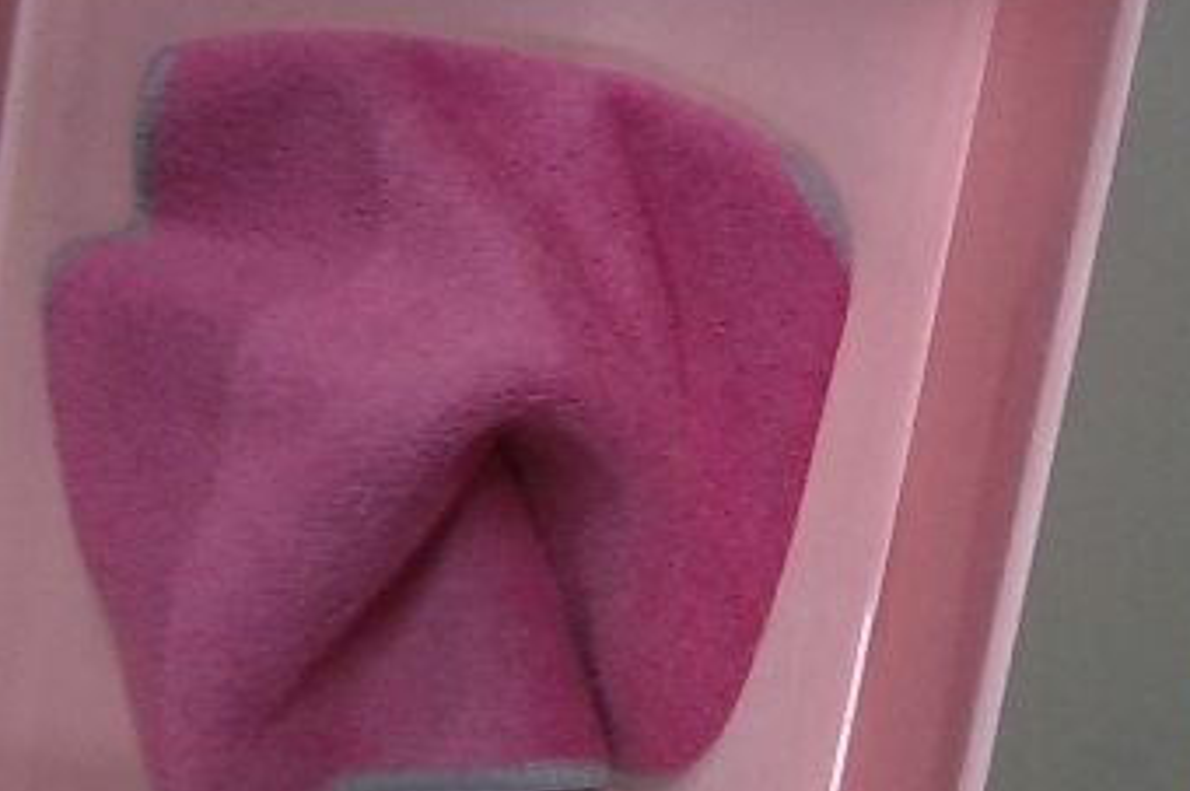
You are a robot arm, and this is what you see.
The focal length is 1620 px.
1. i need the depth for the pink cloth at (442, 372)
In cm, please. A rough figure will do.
34 cm
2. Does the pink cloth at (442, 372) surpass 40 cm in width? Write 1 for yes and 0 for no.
0
